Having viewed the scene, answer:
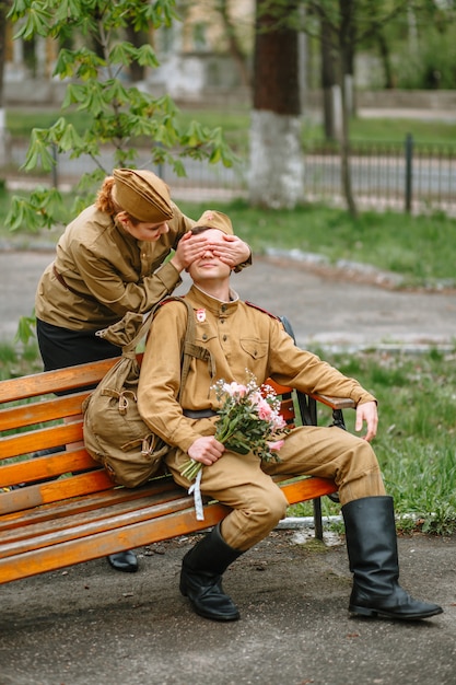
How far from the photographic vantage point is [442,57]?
239ft

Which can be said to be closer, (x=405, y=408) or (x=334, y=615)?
(x=334, y=615)

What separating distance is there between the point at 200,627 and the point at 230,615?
0.40ft

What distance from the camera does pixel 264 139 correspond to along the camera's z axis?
1114 inches

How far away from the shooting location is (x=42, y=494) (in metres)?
7.55

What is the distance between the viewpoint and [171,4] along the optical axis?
33.9 feet

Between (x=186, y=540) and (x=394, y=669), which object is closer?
(x=394, y=669)

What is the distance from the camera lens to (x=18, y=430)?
10922mm

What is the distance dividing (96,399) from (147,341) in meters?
0.28

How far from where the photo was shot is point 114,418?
738cm

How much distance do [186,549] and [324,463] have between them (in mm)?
1347

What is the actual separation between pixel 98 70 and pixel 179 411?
14.2ft

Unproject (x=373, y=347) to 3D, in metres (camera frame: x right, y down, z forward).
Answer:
(1.02, 0.03, 14.61)

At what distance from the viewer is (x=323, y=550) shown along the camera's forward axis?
8.56 m

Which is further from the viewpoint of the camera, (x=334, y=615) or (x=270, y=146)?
(x=270, y=146)

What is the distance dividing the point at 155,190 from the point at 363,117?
183 ft

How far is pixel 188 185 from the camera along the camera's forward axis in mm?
35691

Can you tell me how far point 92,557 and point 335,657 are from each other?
2.84 ft

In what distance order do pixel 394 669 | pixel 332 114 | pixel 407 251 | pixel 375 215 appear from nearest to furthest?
pixel 394 669 → pixel 407 251 → pixel 375 215 → pixel 332 114

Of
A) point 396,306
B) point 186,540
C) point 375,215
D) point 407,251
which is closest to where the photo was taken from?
point 186,540

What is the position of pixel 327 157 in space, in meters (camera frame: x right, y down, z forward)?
(1.94, -3.62, 40.78)

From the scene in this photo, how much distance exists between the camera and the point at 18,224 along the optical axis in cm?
1010

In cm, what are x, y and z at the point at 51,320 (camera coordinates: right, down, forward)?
(-72, -9, 851)
